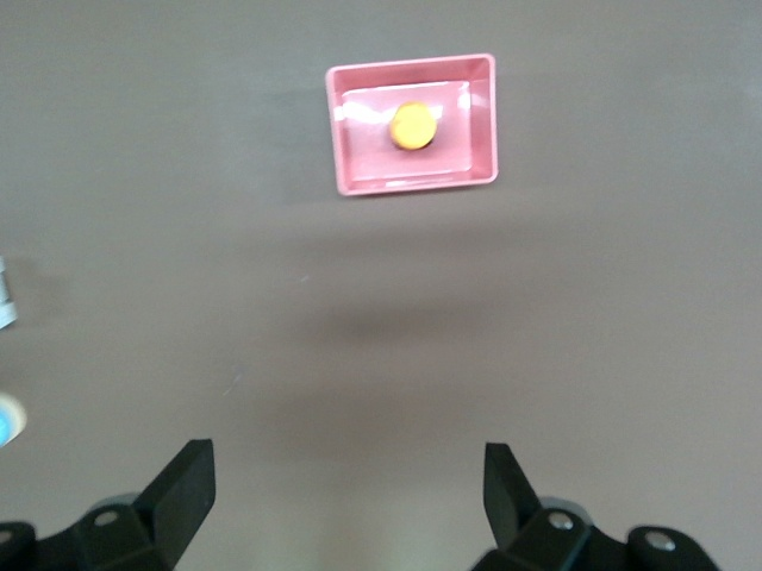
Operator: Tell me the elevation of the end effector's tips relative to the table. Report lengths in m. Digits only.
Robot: 0.354
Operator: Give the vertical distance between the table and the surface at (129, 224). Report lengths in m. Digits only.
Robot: 0.000
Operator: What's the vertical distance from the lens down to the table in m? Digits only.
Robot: 0.498
